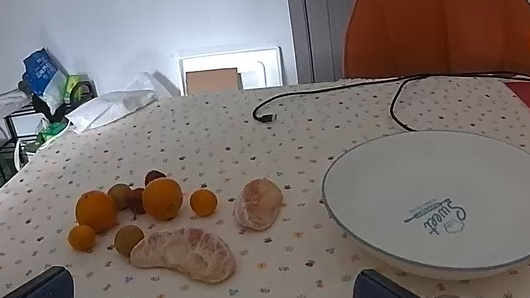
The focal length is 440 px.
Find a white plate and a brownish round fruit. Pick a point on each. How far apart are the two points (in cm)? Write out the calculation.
White plate: pixel (438, 203), depth ≈ 34.3 cm
Brownish round fruit: pixel (96, 208), depth ≈ 40.1 cm
Offset across the image ≈ 30.5 cm
Depth offset = 40.1 - 34.3 = 5.8 cm
Straight-line distance = sqrt(offset across the image^2 + depth offset^2) = sqrt(30.5^2 + 5.8^2) = 31.0 cm
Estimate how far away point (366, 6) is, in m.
0.809
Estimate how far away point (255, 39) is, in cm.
187.6
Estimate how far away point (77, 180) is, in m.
0.528
